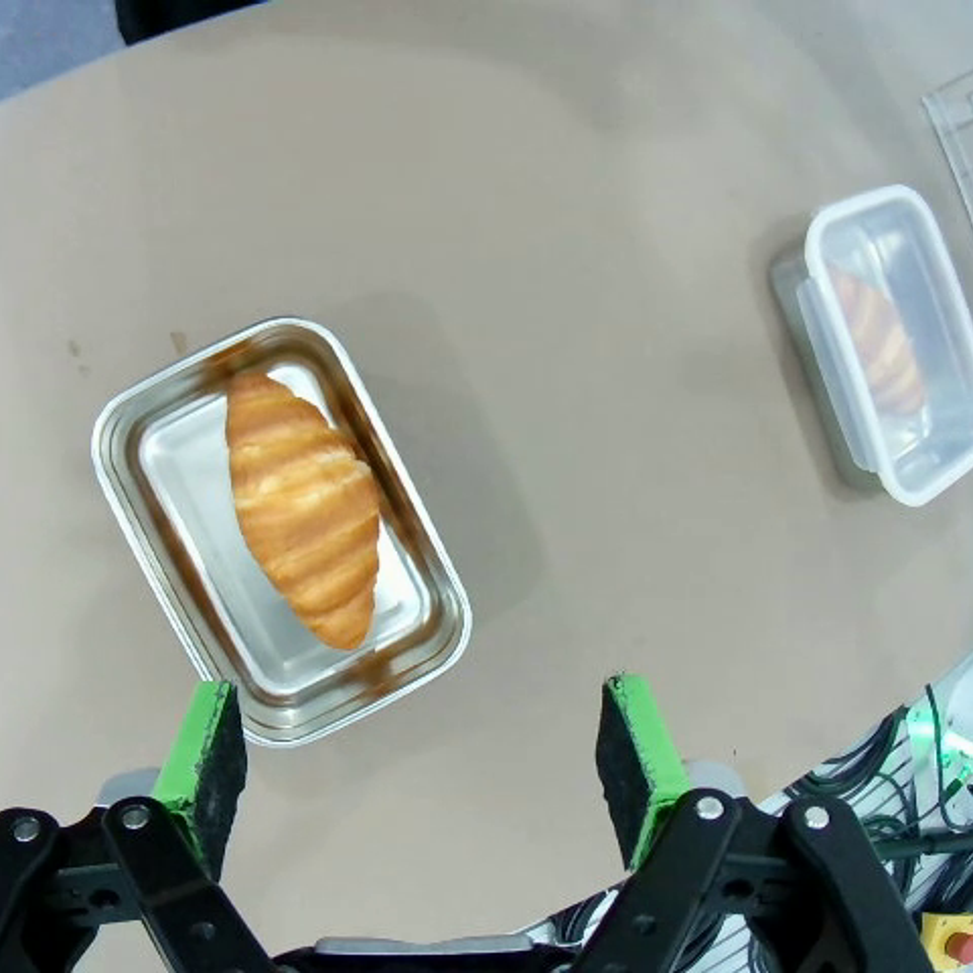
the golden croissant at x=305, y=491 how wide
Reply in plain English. The golden croissant at x=305, y=491 has a width of 0.068 metres.
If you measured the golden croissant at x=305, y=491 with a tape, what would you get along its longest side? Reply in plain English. Measured along its longest side, the golden croissant at x=305, y=491 is about 0.125 metres.
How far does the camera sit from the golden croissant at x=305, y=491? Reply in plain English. The distance from the camera to the golden croissant at x=305, y=491 is 0.338 metres.
